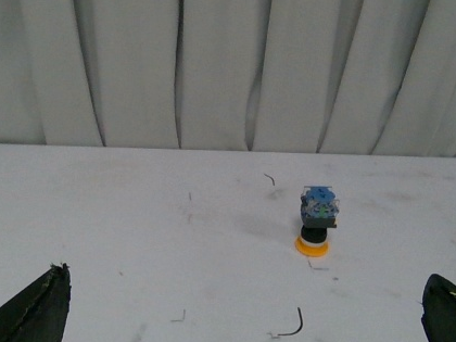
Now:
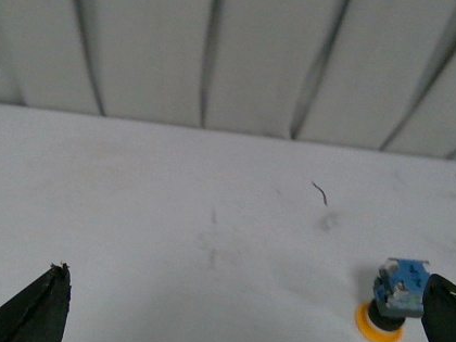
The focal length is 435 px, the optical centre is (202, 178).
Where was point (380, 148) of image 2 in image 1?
[316, 150]
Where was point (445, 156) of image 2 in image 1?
[367, 152]
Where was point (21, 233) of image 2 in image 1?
[49, 215]
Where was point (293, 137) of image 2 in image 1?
[250, 149]
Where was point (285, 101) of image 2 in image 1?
[235, 117]
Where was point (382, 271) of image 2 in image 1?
[302, 198]
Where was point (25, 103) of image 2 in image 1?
[46, 142]
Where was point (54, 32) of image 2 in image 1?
[70, 81]
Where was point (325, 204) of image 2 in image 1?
[273, 185]
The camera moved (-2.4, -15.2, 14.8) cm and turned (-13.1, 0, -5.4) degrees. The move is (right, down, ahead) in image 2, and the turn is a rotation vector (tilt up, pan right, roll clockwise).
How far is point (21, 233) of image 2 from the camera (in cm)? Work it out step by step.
Same point in image 1: (49, 215)
Lens distortion: small
Without the rotation = (49, 215) rotated by (13.1, 0, 5.4) degrees = (49, 100)
Parallax in y = 100 - 233 = -133 px
Pixels from centre = 100 - 178 = -78 px
Depth = (focal length · move down - pixels from centre · move ahead) / parallax = (435 · (-15.2) - (-78) · 14.8) / (-133) = (-6612 - (-1154.4)) / (-133) = -5457.6 / (-133) = 41.0 cm
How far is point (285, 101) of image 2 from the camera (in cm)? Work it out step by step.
Same point in image 1: (235, 117)
Lens distortion: small
Without the rotation = (235, 117) rotated by (13.1, 0, 5.4) degrees = (248, 14)
Parallax in y = 14 - 101 = -87 px
Pixels from centre = 14 - 178 = -164 px
Depth = (focal length · move down - pixels from centre · move ahead) / parallax = (435 · (-15.2) - (-164) · 14.8) / (-87) = (-6612 - (-2427.2)) / (-87) = -4184.8 / (-87) = 48.1 cm
